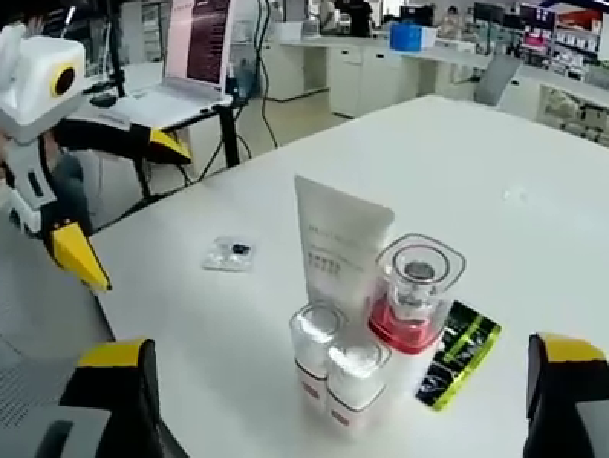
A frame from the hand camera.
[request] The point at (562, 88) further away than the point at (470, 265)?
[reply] Yes.
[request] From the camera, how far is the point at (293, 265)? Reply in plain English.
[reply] Close to 0.384 meters.
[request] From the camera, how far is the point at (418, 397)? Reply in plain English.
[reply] Approximately 0.234 meters.
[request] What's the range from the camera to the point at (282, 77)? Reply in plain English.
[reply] It's about 3.507 meters away.
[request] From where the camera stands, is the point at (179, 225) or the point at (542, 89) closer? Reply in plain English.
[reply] The point at (179, 225) is closer to the camera.
